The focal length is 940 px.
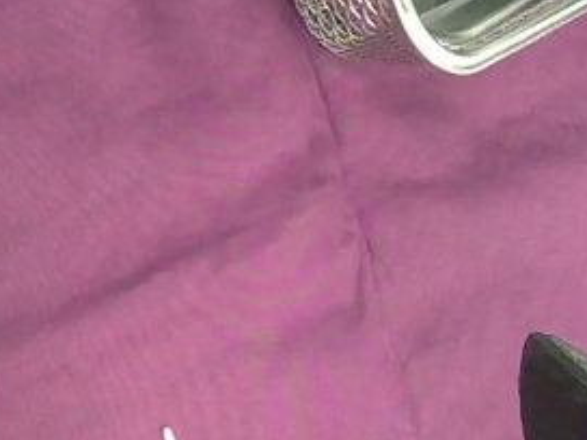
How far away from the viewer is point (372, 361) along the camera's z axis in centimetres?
37.3

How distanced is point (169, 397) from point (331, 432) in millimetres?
72

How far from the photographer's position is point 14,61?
29.3cm

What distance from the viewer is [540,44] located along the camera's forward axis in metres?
0.408

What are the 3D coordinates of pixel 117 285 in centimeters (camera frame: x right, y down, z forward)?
(-6.0, 2.3, 31.6)

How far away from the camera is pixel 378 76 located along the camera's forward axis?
365 mm

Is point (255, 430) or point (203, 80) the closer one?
point (203, 80)

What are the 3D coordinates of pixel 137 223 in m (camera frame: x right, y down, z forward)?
(-0.054, 0.001, 0.318)

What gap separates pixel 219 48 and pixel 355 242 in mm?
92

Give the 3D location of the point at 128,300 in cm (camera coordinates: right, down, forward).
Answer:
(-5.7, 2.8, 31.9)

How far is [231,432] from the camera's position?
0.343m

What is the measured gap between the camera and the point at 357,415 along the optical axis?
0.372 metres

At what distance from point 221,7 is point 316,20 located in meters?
0.034

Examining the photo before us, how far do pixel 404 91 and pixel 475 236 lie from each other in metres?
0.070

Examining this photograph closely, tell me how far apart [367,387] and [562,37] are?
176mm

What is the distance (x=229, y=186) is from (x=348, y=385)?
3.73 inches

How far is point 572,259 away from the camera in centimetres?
42.6

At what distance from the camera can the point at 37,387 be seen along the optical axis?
30.4 cm

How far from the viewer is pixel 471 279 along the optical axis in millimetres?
397
